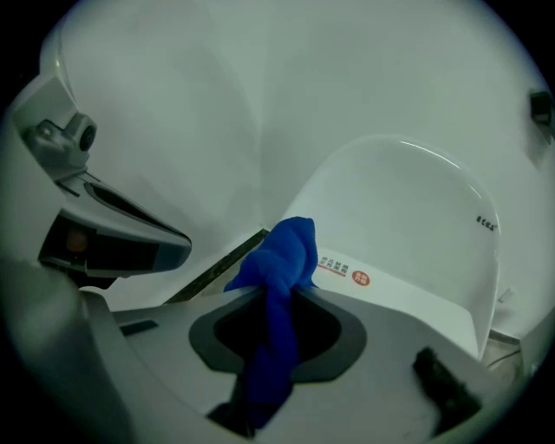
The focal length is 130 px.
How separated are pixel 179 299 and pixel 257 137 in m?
0.824

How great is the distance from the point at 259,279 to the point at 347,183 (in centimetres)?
15.8

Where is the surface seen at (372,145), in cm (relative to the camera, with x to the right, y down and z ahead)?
(12.6, -10.2, 14.0)

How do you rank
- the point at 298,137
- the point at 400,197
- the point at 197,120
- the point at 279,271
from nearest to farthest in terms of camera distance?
1. the point at 279,271
2. the point at 400,197
3. the point at 197,120
4. the point at 298,137

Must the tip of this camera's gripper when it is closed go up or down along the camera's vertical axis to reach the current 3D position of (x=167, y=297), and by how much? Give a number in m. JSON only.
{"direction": "down", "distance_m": 0.280}

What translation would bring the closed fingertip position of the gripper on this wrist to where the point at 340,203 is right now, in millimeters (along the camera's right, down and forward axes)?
(91, -77, 61)

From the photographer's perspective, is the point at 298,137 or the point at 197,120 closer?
the point at 197,120

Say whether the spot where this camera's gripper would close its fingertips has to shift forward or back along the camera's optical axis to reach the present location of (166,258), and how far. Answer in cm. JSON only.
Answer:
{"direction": "back", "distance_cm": 3.3}

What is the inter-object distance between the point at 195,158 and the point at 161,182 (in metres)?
0.133

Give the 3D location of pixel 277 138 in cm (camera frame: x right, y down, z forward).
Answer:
(-0.3, -35.0, 49.9)

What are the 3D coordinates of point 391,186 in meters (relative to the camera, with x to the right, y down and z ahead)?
(0.151, -0.046, 0.140)

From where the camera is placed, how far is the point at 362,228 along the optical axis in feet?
0.536

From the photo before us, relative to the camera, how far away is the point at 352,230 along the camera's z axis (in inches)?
6.62

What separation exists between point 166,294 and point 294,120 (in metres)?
0.888

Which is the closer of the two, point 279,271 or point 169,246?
point 169,246

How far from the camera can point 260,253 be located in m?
0.113

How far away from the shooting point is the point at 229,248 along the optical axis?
2.144 feet

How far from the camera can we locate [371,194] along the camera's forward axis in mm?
153

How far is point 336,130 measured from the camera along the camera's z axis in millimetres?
371

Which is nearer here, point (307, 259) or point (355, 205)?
point (307, 259)

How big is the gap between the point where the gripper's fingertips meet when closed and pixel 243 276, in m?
0.026

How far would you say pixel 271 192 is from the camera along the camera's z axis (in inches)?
25.52

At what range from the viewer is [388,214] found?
0.147 metres

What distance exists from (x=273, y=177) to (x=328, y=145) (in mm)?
284

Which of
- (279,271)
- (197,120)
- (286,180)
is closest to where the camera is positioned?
(279,271)

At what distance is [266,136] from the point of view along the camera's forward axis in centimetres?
52.3

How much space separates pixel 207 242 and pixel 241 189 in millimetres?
285
